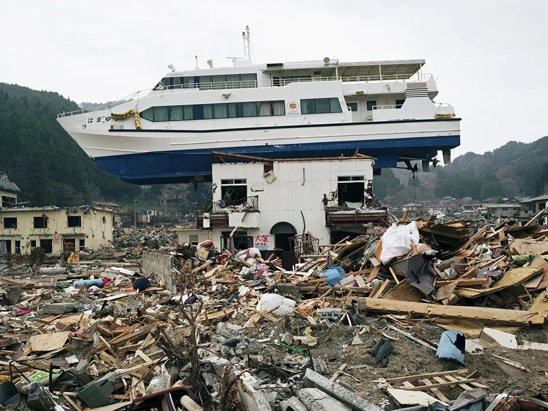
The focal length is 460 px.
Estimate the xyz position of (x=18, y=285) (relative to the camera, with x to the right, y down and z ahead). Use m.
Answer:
(-7.39, 2.32, 13.41)

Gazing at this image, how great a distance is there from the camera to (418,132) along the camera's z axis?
81.3ft

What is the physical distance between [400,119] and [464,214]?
3366cm

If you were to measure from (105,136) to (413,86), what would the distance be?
17775mm

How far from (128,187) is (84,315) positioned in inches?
2502

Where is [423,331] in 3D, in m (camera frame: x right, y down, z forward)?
(2.24, 1.89, 6.78)

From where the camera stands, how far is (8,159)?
5300cm

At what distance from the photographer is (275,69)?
26391 millimetres

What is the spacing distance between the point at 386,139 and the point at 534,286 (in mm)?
17907

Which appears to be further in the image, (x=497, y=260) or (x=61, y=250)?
(x=61, y=250)

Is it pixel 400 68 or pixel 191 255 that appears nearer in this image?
pixel 191 255

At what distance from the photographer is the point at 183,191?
75567mm

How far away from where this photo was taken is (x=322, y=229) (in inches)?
803

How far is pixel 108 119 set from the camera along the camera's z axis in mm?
26579

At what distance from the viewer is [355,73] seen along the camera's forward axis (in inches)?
1069

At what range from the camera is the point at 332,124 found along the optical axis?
24678mm

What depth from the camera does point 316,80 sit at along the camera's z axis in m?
26.8

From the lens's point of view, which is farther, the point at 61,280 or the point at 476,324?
the point at 61,280

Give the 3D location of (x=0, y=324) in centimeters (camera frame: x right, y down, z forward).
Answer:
(-528, 230, 895)

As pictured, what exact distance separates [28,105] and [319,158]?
7400 cm

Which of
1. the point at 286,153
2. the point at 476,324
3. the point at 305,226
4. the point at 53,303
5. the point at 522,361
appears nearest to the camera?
the point at 522,361

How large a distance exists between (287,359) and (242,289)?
4.39 metres

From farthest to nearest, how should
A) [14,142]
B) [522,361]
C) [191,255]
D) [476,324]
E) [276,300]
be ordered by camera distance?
1. [14,142]
2. [191,255]
3. [276,300]
4. [476,324]
5. [522,361]
